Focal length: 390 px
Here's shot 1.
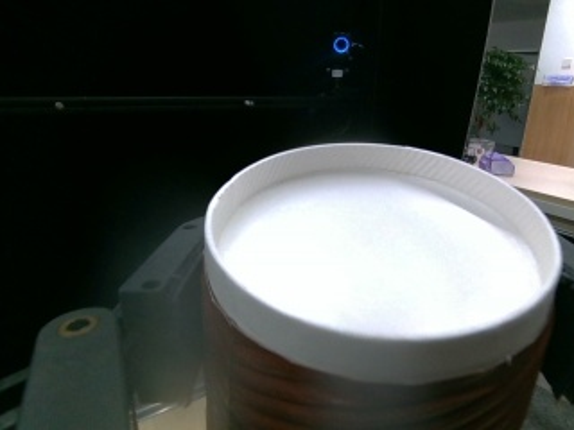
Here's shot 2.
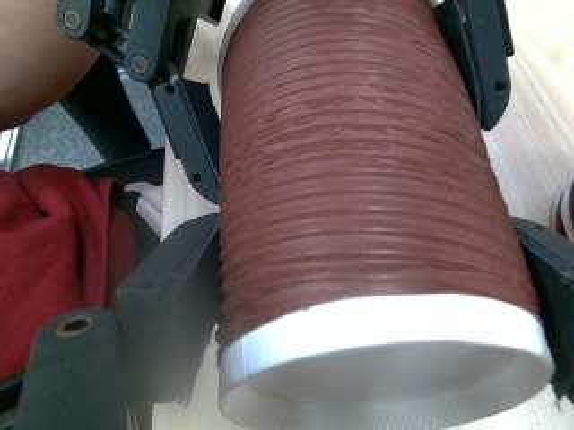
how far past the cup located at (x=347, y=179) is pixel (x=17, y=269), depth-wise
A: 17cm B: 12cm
A
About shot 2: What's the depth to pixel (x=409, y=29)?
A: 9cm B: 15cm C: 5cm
A
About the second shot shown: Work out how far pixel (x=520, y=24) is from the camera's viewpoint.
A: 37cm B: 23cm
B
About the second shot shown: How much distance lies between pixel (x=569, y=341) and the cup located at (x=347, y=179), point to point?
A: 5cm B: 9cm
A
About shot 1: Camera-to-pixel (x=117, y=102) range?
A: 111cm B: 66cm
A
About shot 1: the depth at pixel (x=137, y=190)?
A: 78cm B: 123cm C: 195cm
B
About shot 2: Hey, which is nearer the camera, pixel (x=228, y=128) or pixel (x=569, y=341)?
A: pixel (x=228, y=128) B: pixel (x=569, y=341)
B
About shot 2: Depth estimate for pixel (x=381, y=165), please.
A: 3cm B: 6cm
B
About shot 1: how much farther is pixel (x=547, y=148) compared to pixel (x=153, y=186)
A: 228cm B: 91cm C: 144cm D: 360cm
A
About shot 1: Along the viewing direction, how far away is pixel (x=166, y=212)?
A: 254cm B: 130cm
B
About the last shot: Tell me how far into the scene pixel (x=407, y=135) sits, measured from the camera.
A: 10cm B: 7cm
B
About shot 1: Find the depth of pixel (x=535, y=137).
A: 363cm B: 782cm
A
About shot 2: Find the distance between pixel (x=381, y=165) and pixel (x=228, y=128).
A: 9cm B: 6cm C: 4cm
C
